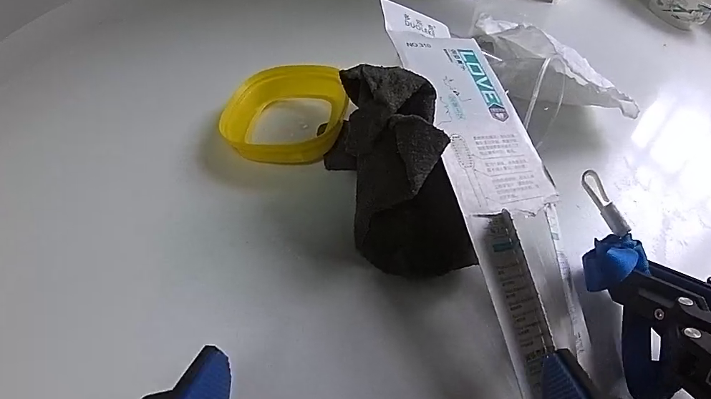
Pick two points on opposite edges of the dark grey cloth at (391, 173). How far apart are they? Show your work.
Real span ≈ 9.7 cm
Opposite edges: (369, 64), (414, 278)
Span in the image = √((414 - 369)² + (278 - 64)²) = 219 px
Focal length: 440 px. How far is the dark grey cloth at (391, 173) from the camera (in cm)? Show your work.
Distance from the camera = focal length × real span / span in the image = 440 × 9.7 / 219 = 19.5 cm
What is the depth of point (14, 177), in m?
0.213
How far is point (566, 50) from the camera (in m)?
0.256
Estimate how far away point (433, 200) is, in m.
0.181
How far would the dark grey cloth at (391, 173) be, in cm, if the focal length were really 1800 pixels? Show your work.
Distance from the camera = focal length × real span / span in the image = 1800 × 9.7 / 219 = 79.7 cm
